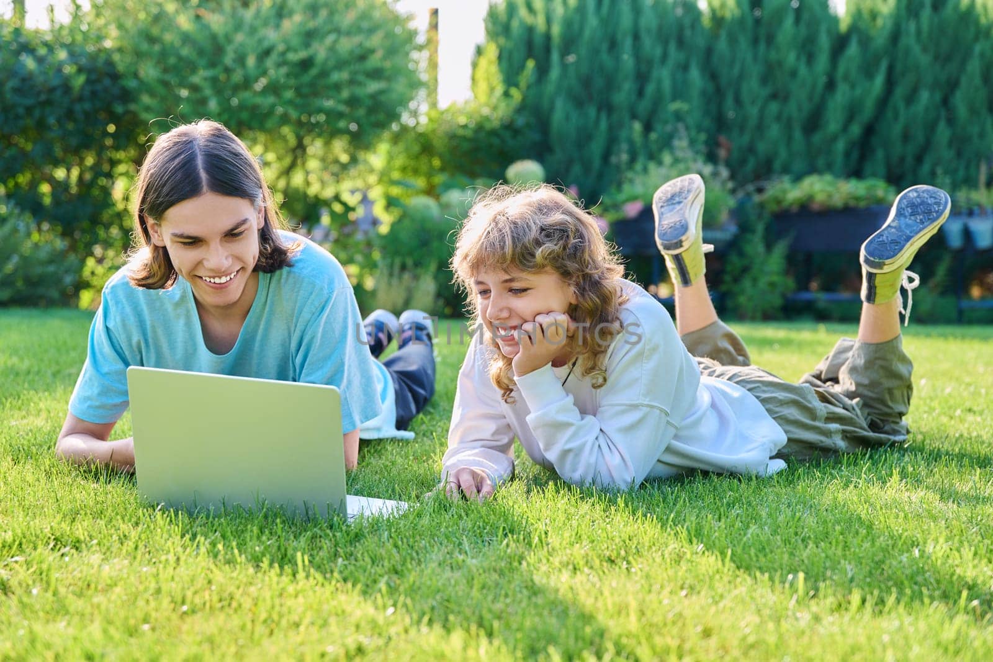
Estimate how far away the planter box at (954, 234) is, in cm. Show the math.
Edges: (953, 215), (954, 249)
Real size ~ 32.6 cm
Size in pixels = sqrt((954 - 953)**2 + (249 - 215)**2) = 34 px
Focal length ~ 860 px
Distance = focal length * real size / size in pixels = 860 * 32.6 / 34 = 824.6 cm
